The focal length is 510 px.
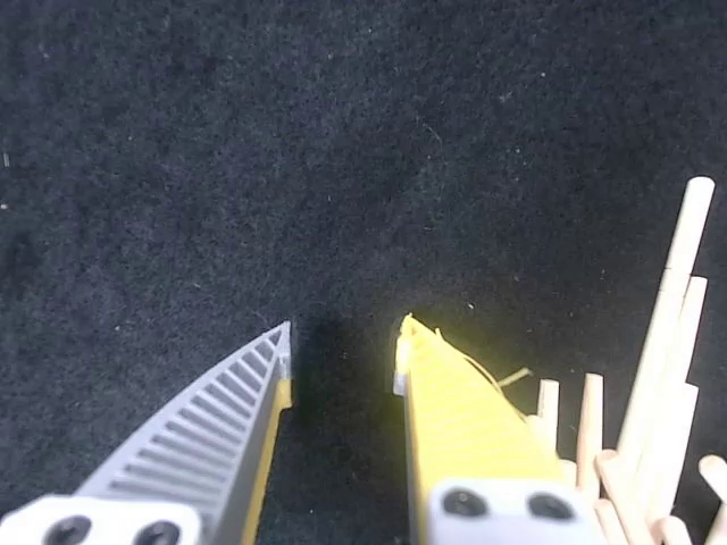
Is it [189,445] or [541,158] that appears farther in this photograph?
[541,158]

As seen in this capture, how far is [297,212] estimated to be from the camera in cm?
13.6

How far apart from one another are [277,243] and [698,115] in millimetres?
119

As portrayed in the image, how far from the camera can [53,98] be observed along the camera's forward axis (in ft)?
0.435

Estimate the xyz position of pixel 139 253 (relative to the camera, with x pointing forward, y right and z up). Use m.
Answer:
(0.135, -0.058, 0.005)

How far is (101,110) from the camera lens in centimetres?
13.3

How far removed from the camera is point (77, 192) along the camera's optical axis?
134mm

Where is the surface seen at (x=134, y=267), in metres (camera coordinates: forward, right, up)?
(0.135, -0.060, 0.001)

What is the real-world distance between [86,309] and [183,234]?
3.2cm

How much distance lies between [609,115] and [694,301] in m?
0.055

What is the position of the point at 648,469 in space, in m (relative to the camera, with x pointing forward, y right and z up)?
(0.138, 0.077, -0.053)

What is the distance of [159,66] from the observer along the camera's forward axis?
5.26 inches

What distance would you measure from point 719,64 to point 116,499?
6.85 inches

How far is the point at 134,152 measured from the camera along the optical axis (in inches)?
5.28

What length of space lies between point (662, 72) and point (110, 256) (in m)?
0.155

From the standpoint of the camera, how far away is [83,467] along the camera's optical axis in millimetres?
137

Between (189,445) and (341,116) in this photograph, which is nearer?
(189,445)

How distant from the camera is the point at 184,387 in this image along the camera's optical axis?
5.38 inches

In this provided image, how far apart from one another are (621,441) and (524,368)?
3.3 centimetres

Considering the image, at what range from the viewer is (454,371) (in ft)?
0.371

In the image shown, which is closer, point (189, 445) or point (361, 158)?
point (189, 445)
